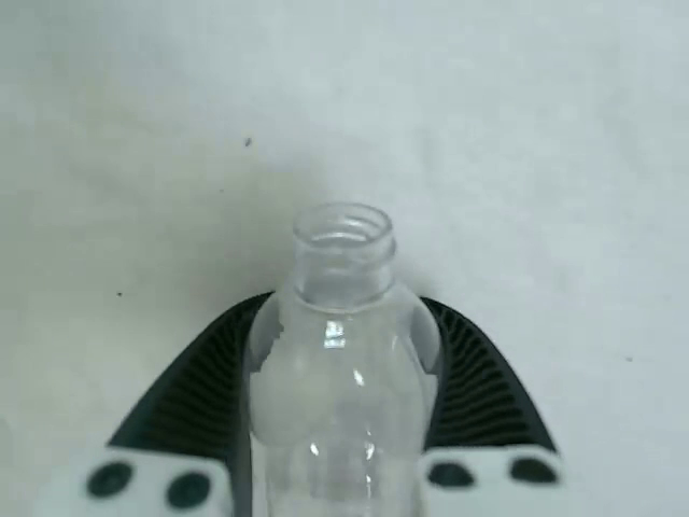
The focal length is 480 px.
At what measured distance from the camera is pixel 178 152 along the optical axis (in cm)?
11.6

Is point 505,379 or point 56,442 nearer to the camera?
point 505,379

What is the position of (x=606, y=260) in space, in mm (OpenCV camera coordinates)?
(67, 0, 129)

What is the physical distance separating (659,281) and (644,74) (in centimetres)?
5.6

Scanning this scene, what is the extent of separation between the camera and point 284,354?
0.128 metres

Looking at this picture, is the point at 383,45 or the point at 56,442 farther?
the point at 56,442

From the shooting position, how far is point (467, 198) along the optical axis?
122mm

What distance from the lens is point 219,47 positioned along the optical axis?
10.6 cm

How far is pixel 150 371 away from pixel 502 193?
11.2 centimetres

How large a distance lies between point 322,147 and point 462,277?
51 mm

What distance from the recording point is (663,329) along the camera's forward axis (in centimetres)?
13.9

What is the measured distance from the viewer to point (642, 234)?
0.126 meters

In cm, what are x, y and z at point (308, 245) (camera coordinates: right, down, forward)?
(-1.1, -0.3, 12.1)

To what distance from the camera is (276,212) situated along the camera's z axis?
0.403 ft

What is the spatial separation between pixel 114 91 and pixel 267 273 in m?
0.056

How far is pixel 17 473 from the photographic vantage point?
165mm

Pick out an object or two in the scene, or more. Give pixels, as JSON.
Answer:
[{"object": "uncapped clear bottle", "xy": [342, 373]}]

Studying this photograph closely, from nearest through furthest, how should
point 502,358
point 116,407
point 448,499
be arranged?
point 448,499
point 502,358
point 116,407
